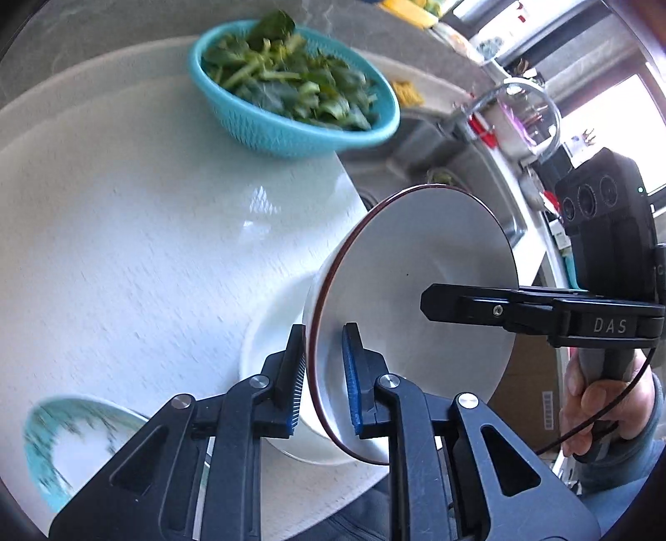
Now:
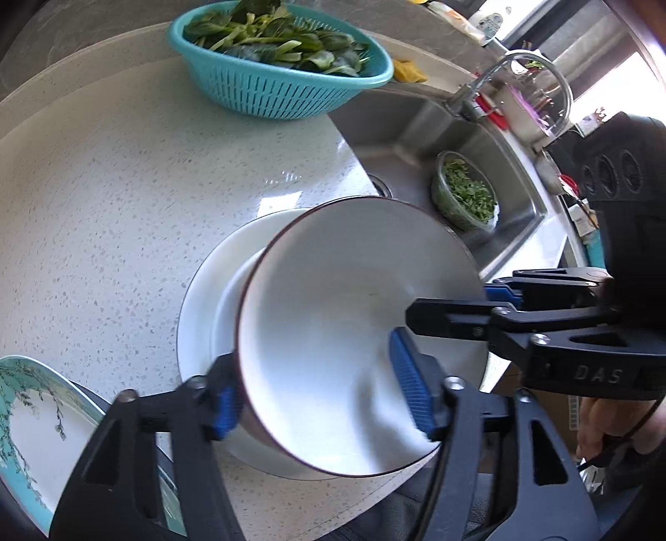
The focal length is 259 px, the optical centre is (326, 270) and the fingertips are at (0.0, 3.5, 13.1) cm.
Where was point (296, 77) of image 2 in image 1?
[316, 132]
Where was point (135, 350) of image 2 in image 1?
[180, 376]
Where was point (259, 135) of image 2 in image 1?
[275, 174]
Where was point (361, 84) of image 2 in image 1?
[372, 137]
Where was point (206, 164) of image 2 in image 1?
[229, 204]
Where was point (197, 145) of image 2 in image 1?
[218, 183]
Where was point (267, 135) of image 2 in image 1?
[281, 174]
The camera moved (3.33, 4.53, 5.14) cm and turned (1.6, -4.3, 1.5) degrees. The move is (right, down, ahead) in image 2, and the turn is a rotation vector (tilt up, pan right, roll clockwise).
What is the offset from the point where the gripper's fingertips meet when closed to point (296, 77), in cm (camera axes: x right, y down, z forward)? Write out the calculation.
Same point in image 1: (316, 132)
Lens distortion: too large to triangulate
Estimated depth: about 17.7 cm
Right of the camera: about -2.6 cm
Down from the camera: about -16.7 cm
From the fingertips = (right, down, depth) - fingertips = (-2.6, -16.7, 17.7) - (0.0, 3.5, 13.1) = (-2.6, -20.2, 4.6) cm
If I closed now, would that point be between the fingertips? no
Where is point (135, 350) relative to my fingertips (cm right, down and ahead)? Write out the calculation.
Same point in image 1: (180, 376)
Lens distortion: too large to triangulate
Estimated depth: about 15.9 cm
Right of the camera: about -15.4 cm
Down from the camera: about 6.5 cm
From the fingertips = (right, down, depth) - fingertips = (-15.4, 6.5, 15.9) - (0.0, 3.5, 13.1) = (-15.4, 3.0, 2.8) cm
If I closed now, would that point be between the fingertips? no
